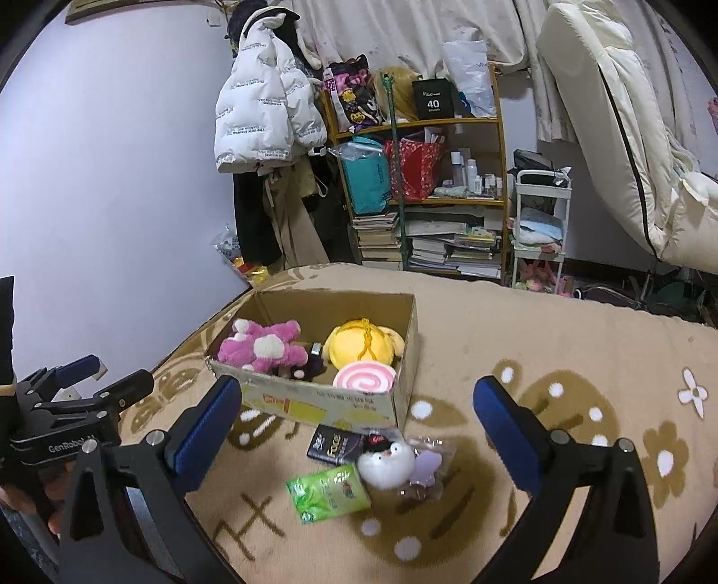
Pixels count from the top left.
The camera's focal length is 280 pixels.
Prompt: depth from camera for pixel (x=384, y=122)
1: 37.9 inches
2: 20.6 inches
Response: 1

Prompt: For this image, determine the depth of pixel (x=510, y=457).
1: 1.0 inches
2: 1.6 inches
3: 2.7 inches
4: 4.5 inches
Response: 3

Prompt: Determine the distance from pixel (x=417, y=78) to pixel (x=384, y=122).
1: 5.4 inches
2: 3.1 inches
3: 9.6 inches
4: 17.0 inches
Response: 3

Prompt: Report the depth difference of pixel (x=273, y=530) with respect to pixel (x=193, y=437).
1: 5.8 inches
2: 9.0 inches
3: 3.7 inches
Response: 1

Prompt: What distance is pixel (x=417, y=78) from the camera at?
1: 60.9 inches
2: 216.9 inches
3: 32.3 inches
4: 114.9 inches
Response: 3

